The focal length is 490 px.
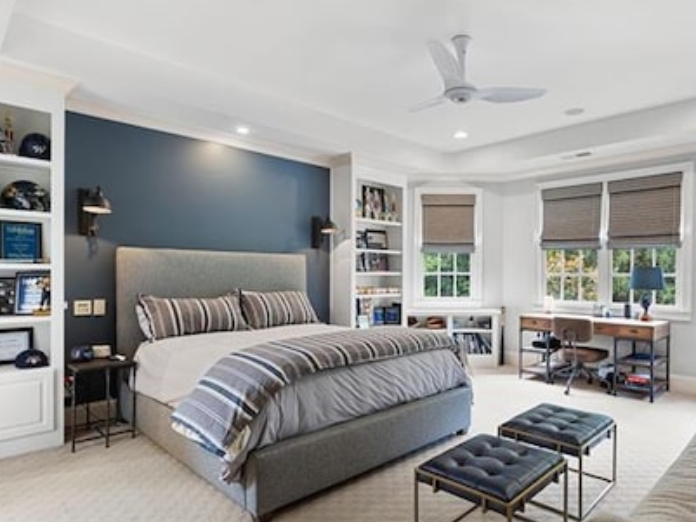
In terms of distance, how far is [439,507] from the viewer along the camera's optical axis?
2.56 metres

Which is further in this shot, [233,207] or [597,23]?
[233,207]

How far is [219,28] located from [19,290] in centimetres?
225

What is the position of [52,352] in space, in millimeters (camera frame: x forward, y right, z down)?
(3577, -2031, 647)

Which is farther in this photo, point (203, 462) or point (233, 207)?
point (233, 207)

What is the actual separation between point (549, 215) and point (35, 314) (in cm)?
526

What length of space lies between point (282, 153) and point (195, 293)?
5.85 ft

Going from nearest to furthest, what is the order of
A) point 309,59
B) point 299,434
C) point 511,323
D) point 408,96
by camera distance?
point 299,434
point 309,59
point 408,96
point 511,323

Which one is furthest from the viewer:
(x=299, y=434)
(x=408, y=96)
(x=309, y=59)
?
(x=408, y=96)

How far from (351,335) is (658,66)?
9.85 feet

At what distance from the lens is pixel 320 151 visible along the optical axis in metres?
5.37

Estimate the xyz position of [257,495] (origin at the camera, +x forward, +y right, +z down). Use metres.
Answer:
(2.40, -0.43, 1.15)

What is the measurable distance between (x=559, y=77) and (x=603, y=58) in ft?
1.31

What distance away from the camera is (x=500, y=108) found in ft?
14.9

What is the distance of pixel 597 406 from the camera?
4.32m

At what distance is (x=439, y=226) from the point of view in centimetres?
644

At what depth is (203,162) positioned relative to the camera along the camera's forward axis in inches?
187

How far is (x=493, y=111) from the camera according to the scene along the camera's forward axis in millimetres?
4643

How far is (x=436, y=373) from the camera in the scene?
342cm

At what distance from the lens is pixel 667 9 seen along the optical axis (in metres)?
2.71

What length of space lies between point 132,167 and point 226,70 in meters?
1.17

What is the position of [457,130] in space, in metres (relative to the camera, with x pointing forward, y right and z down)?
(5.31, 1.22, -1.42)

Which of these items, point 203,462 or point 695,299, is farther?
point 695,299
